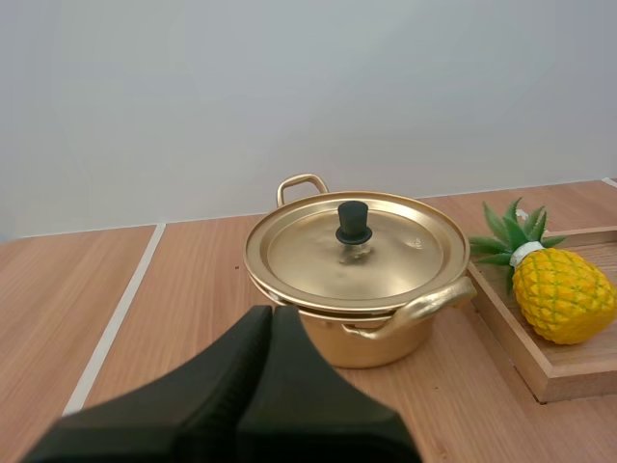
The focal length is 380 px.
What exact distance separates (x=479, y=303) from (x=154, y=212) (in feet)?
1.29

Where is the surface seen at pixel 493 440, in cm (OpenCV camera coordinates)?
(10.9, 13.0, 22.6)

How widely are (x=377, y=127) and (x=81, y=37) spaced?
33.2 cm

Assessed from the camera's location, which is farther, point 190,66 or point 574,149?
point 574,149

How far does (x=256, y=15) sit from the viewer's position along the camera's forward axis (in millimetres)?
388

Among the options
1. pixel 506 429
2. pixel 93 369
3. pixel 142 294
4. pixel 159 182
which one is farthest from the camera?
pixel 159 182

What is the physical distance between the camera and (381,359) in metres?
0.27

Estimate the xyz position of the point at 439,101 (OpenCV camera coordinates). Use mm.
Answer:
(152, -150, 452)

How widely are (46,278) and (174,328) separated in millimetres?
186

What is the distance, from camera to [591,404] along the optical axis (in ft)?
0.79

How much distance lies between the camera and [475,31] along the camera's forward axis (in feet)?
1.37

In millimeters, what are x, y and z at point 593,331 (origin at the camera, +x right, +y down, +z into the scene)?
(190, 72, 253)

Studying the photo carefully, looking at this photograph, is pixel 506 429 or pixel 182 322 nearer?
pixel 506 429

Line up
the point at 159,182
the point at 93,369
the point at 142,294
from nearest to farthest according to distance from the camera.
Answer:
the point at 93,369 < the point at 142,294 < the point at 159,182

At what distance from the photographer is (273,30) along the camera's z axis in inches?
15.60

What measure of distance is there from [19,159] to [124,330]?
10.41 inches

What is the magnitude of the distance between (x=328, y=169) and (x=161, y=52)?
228 mm

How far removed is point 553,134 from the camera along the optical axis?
19.18 inches

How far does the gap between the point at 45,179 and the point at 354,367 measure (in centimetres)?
42.3

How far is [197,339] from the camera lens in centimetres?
31.2

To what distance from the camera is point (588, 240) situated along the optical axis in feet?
1.23

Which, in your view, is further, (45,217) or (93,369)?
(45,217)

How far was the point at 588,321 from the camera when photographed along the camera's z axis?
245 millimetres
